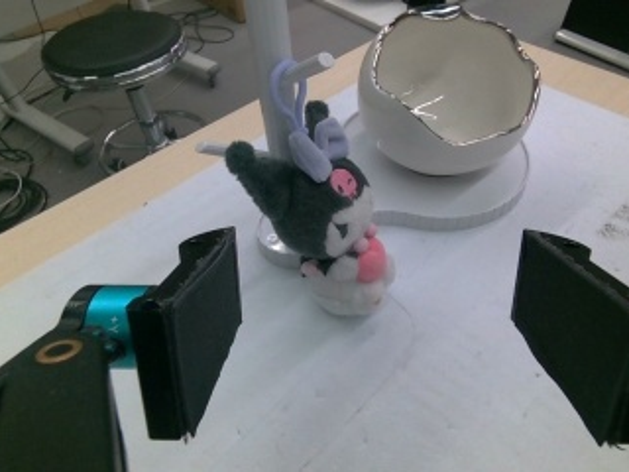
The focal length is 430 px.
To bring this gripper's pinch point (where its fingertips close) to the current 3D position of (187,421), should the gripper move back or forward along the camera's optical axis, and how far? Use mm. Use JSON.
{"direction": "back", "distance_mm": 38}

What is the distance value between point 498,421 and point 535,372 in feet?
0.134

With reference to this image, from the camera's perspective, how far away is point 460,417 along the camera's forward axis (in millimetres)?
236

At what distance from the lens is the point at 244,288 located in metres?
0.301

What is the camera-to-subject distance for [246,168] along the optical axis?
211 mm

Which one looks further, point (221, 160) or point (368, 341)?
point (221, 160)

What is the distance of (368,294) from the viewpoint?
256 mm

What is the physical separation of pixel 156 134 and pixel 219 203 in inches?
38.97

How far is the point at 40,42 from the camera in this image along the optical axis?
1949 mm

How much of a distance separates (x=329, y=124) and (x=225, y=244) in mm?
159

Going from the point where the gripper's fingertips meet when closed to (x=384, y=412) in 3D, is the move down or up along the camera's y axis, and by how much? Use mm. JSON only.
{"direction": "down", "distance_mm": 93}

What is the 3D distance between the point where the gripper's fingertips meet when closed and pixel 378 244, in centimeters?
14.7

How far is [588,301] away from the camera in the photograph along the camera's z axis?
7.7 centimetres

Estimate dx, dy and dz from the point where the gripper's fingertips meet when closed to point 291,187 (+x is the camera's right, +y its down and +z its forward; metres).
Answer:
(-0.027, -0.033, 0.114)

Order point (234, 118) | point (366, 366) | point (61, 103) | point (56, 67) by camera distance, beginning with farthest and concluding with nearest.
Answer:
point (61, 103), point (56, 67), point (234, 118), point (366, 366)

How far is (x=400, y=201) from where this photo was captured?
32.8cm

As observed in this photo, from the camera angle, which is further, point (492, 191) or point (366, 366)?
point (492, 191)

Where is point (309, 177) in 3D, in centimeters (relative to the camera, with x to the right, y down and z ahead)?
(-0.2, -3.1, 22.7)

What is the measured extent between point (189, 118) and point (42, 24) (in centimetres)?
67.8

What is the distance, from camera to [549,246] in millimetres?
91

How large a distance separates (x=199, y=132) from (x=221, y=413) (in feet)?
1.011

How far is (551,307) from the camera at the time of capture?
0.089m

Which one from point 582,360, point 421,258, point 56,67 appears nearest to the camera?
point 582,360

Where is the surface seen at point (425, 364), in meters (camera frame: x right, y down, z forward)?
(0.068, 0.079, 0.257)

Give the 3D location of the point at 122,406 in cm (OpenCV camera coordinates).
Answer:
(-11.1, 9.9, 25.2)

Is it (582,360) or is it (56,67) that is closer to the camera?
(582,360)

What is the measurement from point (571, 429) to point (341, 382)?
13.0 cm
